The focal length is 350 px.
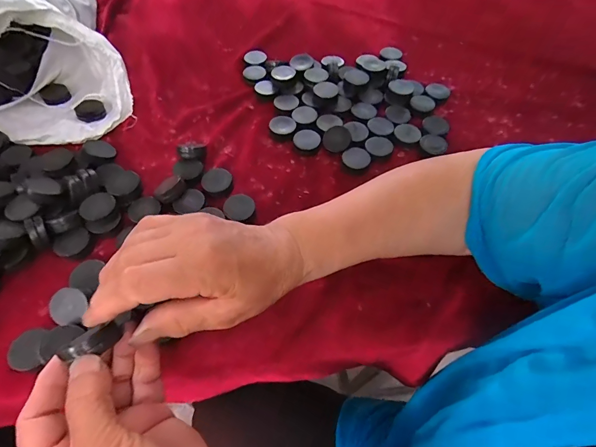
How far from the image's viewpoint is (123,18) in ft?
1.790

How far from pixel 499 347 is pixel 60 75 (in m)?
0.579

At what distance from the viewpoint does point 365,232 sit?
0.907ft

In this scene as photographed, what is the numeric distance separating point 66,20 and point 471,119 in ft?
1.631

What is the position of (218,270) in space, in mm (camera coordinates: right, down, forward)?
(-47, 28, 206)

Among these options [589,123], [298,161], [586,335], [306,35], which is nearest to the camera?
[586,335]

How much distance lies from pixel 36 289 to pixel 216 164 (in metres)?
0.213

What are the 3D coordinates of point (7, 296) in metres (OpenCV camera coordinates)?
(-0.261, 0.066, 0.310)

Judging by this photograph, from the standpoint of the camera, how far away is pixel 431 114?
1.478ft

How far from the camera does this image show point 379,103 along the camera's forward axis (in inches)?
17.90

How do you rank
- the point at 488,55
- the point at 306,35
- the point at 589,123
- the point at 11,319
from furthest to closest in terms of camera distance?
the point at 306,35 > the point at 488,55 > the point at 589,123 > the point at 11,319

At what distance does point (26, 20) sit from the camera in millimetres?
368

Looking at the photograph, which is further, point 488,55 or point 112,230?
point 488,55

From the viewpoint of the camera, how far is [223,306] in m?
0.218

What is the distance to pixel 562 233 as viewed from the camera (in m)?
0.234

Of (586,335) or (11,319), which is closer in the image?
(586,335)

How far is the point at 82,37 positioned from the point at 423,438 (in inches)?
20.30

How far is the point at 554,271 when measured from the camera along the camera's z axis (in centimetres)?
24.3

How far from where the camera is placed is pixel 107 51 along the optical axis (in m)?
0.397

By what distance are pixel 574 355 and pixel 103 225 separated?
0.385m

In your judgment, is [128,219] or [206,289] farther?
[128,219]

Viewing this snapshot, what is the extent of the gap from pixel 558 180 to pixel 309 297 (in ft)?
0.683

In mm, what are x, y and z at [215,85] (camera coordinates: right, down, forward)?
(-114, -189, 476)
